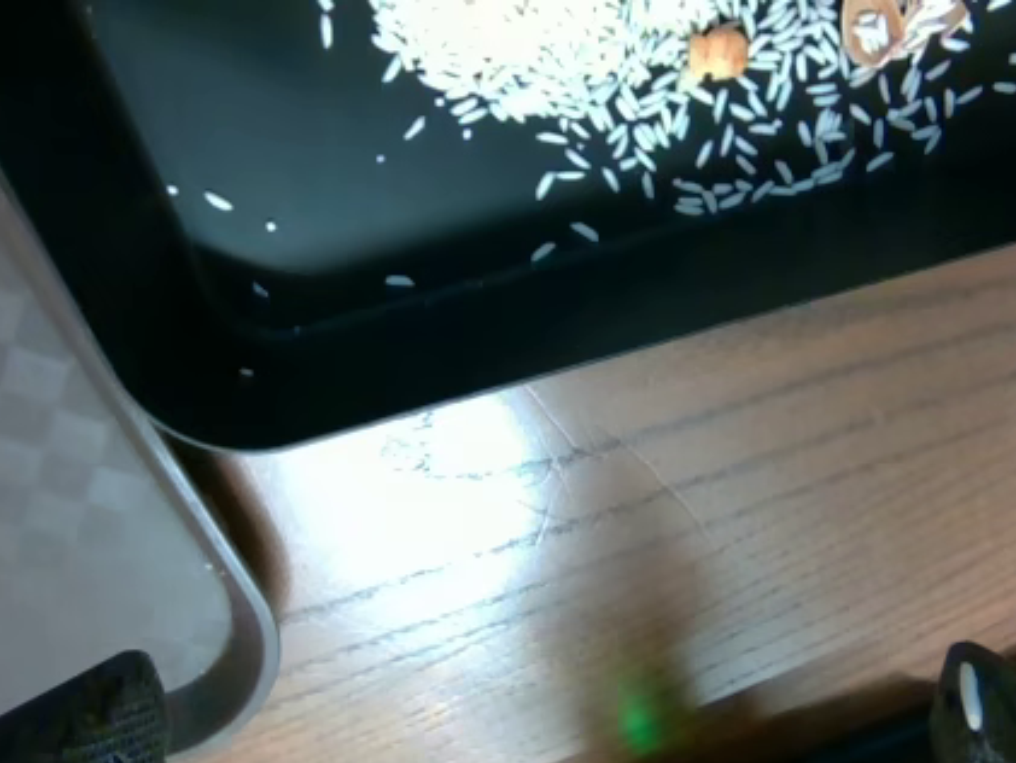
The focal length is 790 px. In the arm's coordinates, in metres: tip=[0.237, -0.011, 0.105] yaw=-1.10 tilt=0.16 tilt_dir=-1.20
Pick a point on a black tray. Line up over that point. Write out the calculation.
Black tray: at (124, 97)
Going straight down, the gripper lands at: (463, 368)
Offset right in the image ~ -0.069 m
Offset up in the image ~ 0.065 m
Image right, in the arm's axes = (cos(yaw), sin(yaw)) = (cos(-1.10), sin(-1.10)) = (0.454, -0.891)
Image up, in the arm's axes = (-sin(yaw), cos(yaw)) = (0.891, 0.454)
Move = offset right * image right + offset up * image up = -0.069 * (0.454, -0.891) + 0.065 * (0.891, 0.454) = (0.027, 0.091) m
New position = tip + move = (0.237, -0.011) + (0.027, 0.091) = (0.264, 0.080) m
Distance to move = sqrt(0.027**2 + 0.091**2) = 0.095 m
Lined up before the move (within 0.02 m)? 0.095 >= 0.02, so no
